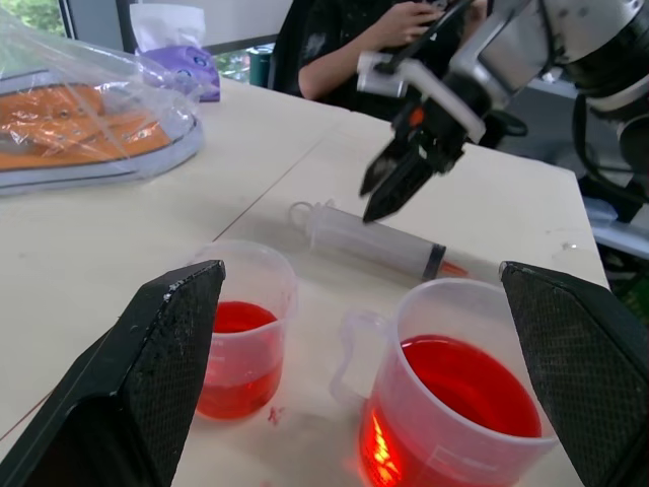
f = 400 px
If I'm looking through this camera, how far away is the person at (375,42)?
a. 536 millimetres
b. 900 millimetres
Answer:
b
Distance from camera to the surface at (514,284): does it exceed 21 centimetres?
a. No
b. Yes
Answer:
a
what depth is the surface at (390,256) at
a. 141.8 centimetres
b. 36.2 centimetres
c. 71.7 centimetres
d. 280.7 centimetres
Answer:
b
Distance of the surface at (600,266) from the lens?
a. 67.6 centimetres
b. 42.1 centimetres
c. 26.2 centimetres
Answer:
b
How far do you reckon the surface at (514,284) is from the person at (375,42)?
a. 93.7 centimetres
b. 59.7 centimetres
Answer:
a
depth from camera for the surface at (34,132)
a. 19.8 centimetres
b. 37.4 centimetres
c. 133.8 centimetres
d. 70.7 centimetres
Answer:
b
